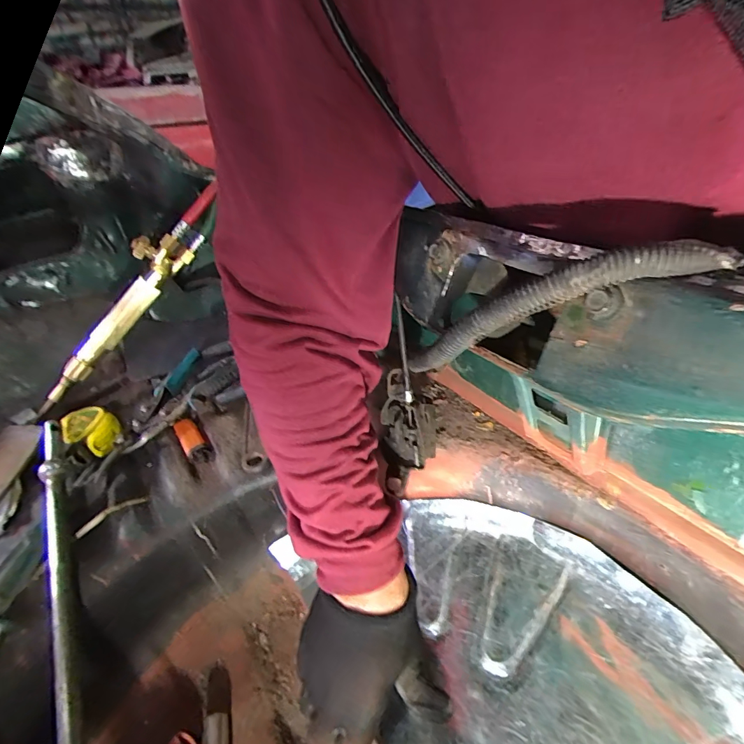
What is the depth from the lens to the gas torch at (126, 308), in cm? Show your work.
Opposite edges: (214, 211), (38, 412)
True size across the line of sight: about 33.5 cm
Size in the image = sqrt((214 - 38)^2 + (412 - 211)^2) = 267 px
Focal length: about 410 px
Depth = focal length * true size / size in the image = 410 * 33.5 / 267 = 51.4 cm
